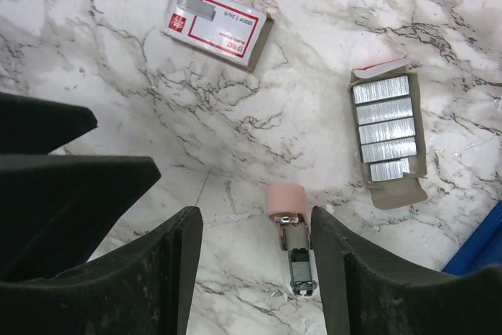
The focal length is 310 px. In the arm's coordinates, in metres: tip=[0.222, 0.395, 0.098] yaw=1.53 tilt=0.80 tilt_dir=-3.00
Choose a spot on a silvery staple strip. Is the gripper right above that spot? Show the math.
Silvery staple strip: pixel (390, 88)
Going straight down, the gripper lands at: (260, 208)
Gap right in the picture ≈ 0.073 m
Gap up in the picture ≈ 0.069 m
Picture right, in the arm's axes = (cos(yaw), sin(yaw)) = (cos(1.53), sin(1.53)) = (0.041, 0.999)
Picture up, in the arm's axes = (-sin(yaw), cos(yaw)) = (-0.999, 0.041)
Move = gap right · picture right + gap up · picture up = 0.073 · (0.041, 0.999) + 0.069 · (-0.999, 0.041) = (-0.066, 0.076) m
New position = tip + move = (0.222, 0.395) + (-0.066, 0.076) = (0.156, 0.471) m
Length of the move = √((-0.066)² + 0.076²) = 0.101 m
Lined up (within 0.02 m)? 0.101 ≥ 0.02, so no
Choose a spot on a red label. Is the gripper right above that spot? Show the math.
Red label: pixel (178, 21)
Going straight down, the gripper lands at: (260, 208)
Gap right in the picture ≈ -0.066 m
Gap up in the picture ≈ 0.117 m
Picture right, in the arm's axes = (cos(yaw), sin(yaw)) = (cos(1.53), sin(1.53)) = (0.041, 0.999)
Picture up, in the arm's axes = (-sin(yaw), cos(yaw)) = (-0.999, 0.041)
Move = gap right · picture right + gap up · picture up = -0.066 · (0.041, 0.999) + 0.117 · (-0.999, 0.041) = (-0.120, -0.061) m
New position = tip + move = (0.222, 0.395) + (-0.120, -0.061) = (0.102, 0.334) m
Length of the move = √((-0.120)² + (-0.061)²) = 0.135 m
Lined up (within 0.02 m)? 0.135 ≥ 0.02, so no
